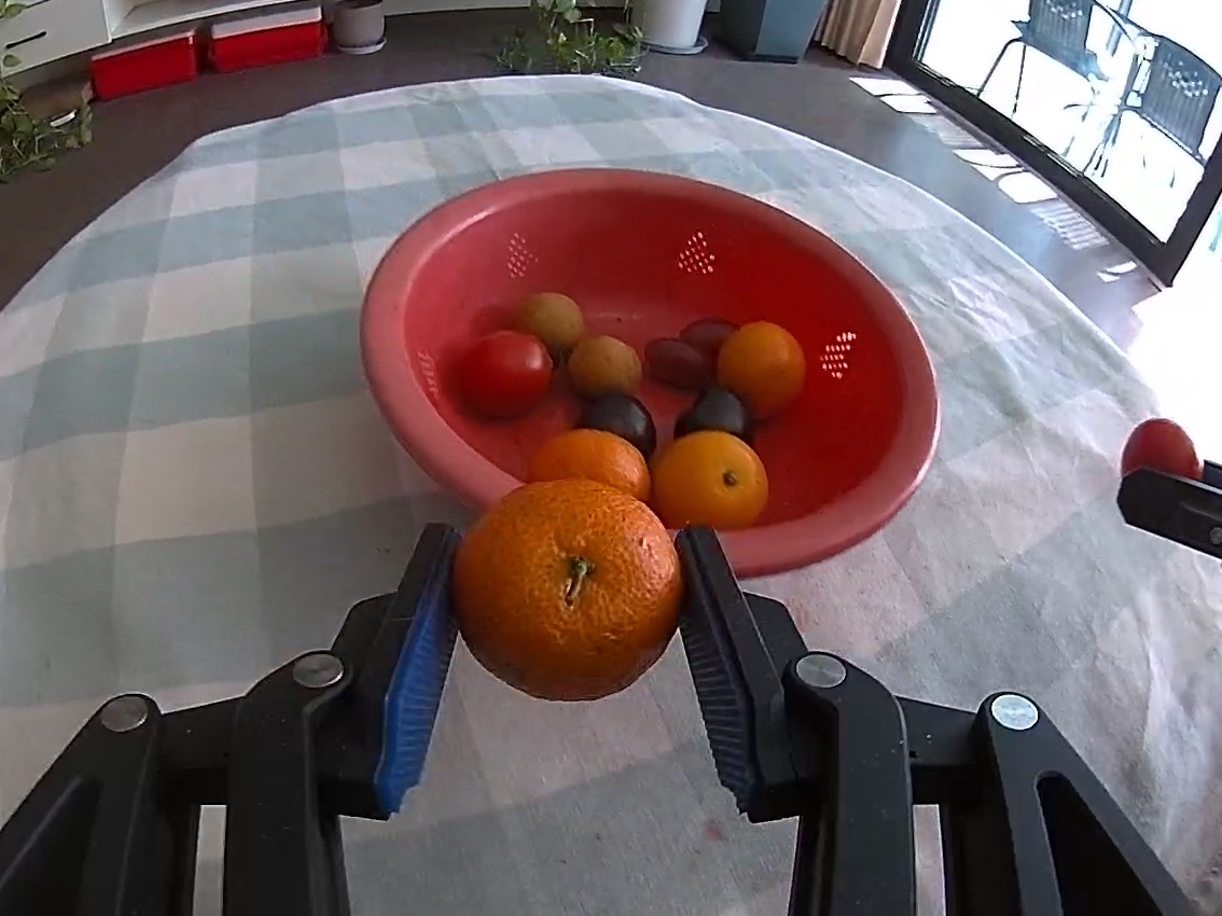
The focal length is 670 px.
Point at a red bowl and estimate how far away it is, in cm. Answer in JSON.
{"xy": [655, 255], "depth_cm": 27.7}
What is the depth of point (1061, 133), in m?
1.97
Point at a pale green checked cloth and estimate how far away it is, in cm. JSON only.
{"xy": [165, 465], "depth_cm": 20.9}
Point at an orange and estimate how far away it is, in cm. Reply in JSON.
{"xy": [566, 586], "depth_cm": 9.6}
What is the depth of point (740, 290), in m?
0.27
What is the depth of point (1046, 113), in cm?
201.1
